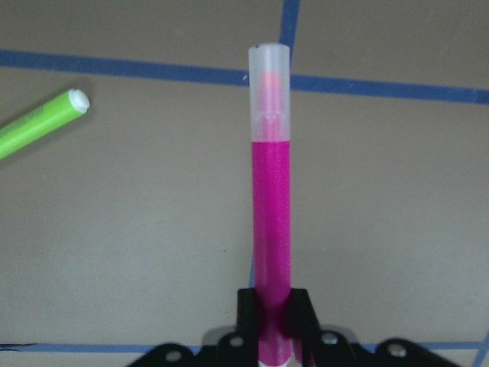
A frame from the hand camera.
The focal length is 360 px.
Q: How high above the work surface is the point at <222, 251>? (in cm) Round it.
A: 0 cm.
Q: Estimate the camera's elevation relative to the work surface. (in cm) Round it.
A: 24 cm.
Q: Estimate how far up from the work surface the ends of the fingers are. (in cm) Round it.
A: 11 cm.
